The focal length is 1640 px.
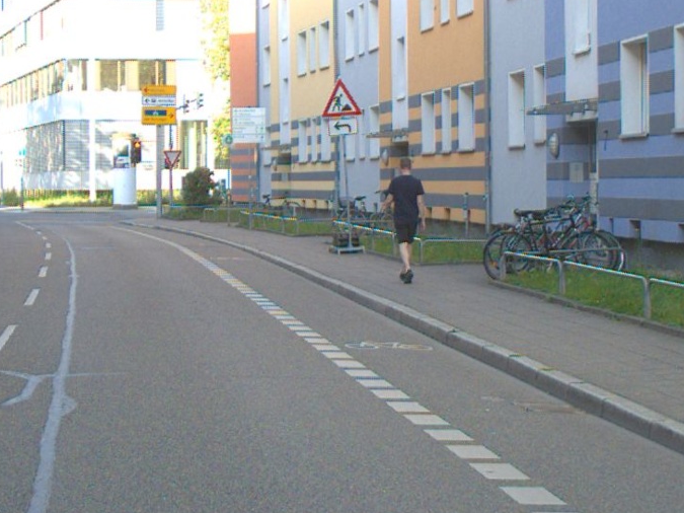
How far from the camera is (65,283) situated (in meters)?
24.5

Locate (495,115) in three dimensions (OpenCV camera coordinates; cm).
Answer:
(306, -269, 3291)

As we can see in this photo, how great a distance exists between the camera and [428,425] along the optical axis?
11.0 m

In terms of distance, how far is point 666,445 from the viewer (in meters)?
10.5

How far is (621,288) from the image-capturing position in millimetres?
18564

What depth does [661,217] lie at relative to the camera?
75.8 ft

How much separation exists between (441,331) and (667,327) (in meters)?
2.61

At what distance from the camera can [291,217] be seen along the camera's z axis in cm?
4715

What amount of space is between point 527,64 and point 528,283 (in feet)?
31.7

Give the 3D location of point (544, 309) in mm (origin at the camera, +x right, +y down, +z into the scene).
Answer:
(2258, 557, 18572)

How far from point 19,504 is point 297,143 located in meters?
47.2

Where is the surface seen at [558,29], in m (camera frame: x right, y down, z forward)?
(3.69, -3.69, 28.01)

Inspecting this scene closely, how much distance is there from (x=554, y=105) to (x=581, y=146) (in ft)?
6.79

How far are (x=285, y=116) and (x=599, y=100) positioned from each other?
31.8 m

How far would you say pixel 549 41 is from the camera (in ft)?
94.1

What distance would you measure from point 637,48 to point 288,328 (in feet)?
29.7

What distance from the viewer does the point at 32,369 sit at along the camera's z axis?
13799 mm

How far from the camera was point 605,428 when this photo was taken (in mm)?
11210
